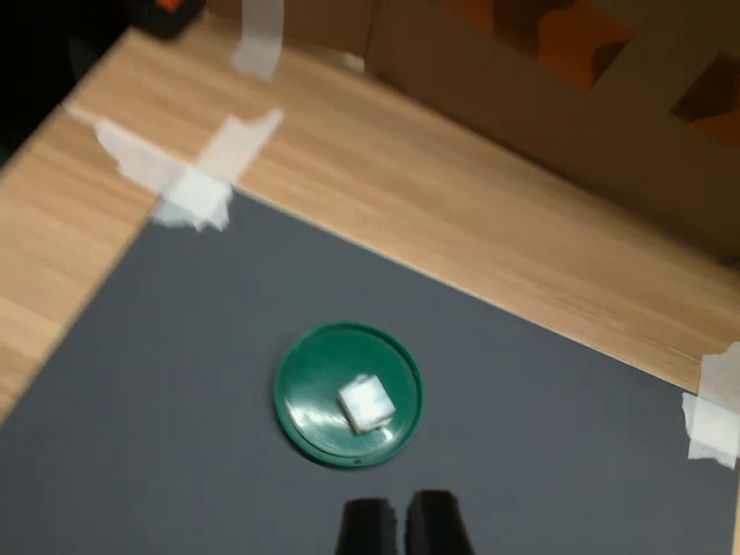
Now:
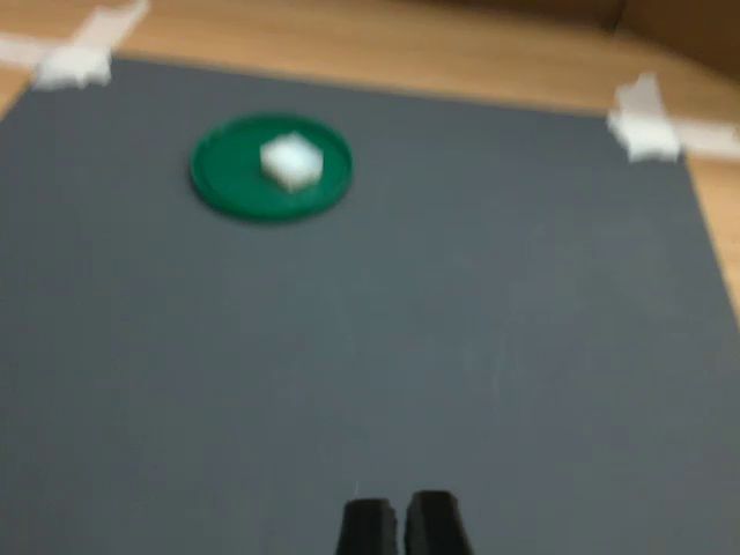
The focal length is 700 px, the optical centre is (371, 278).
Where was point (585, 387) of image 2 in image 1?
out of view
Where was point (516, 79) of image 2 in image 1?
[609, 317]
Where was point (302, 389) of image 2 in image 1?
out of view
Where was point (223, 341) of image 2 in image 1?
out of view
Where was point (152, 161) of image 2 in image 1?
[242, 356]
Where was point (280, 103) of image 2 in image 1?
[374, 301]
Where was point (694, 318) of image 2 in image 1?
out of view
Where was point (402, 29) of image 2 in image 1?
[516, 216]
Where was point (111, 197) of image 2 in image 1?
[198, 397]
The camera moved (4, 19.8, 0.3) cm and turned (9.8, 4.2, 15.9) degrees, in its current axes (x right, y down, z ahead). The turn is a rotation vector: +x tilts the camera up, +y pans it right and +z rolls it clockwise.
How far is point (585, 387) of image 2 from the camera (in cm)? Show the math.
Same point in image 1: out of view, so can't triangulate
Depth ~ 29.9 cm
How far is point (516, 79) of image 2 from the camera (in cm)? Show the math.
Same point in image 1: (609, 317)
Lens distortion: small
Without the rotation = (609, 317) rotated by (-9.8, -4.2, -15.9) degrees = (575, 376)
Disparity in y = 376 - 79 = 297 px
Pixels from centre = 376 - 278 = 98 px
Depth = (focal length * move down - pixels from centre * move ahead) / disparity = (700 * 19.8 - 98 * 0.3) / 297 = (13860 - 29.4) / 297 = 13830.6 / 297 = 46.6 cm
